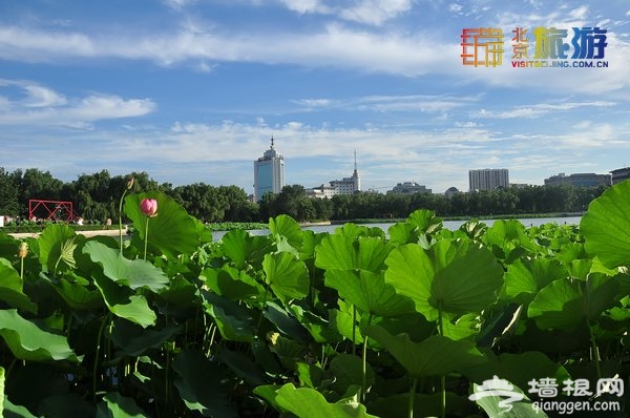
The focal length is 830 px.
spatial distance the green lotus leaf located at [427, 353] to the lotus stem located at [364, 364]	0.8 feet
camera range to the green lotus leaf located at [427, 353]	9.4 feet
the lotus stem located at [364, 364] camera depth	9.7 feet
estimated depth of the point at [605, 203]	9.8 feet
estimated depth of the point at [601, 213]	9.8 feet
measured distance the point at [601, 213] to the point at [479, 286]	1.7 feet
